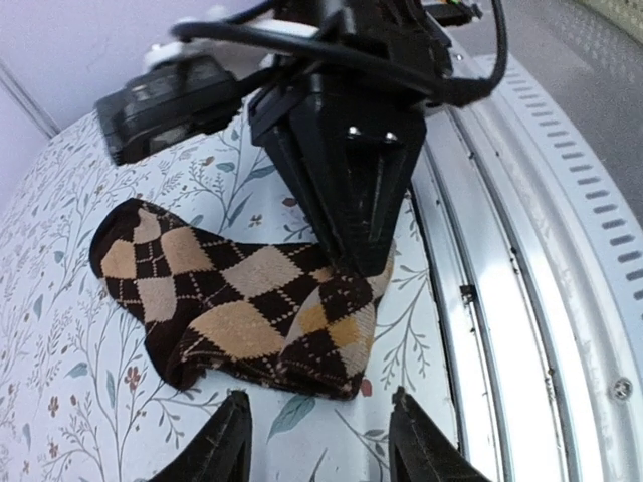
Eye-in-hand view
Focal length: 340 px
The side-to-side move that centers the gripper on the sock seen at <264, 313> is 1.1 inches left.
The sock seen at <264, 313> is at a depth of 6.7 inches.
